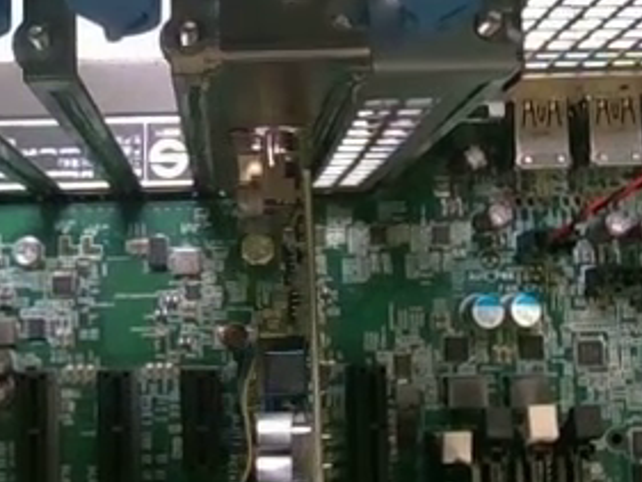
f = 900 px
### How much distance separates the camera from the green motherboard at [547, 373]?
I'd estimate 23.4 centimeters.

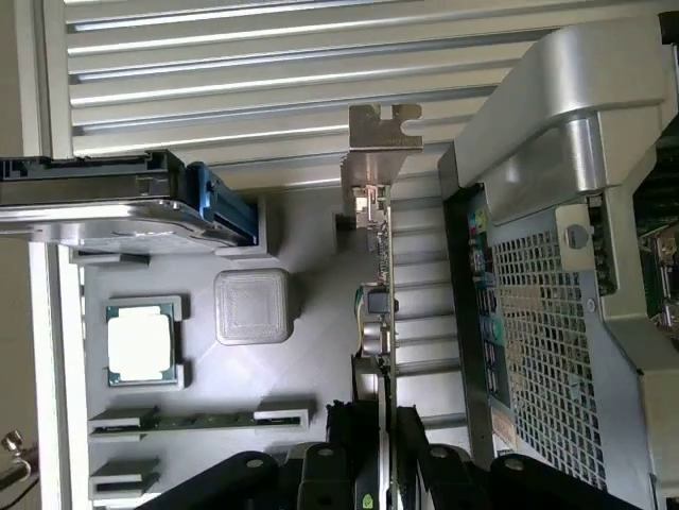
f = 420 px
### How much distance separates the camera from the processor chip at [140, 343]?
I'd estimate 28.3 centimeters.

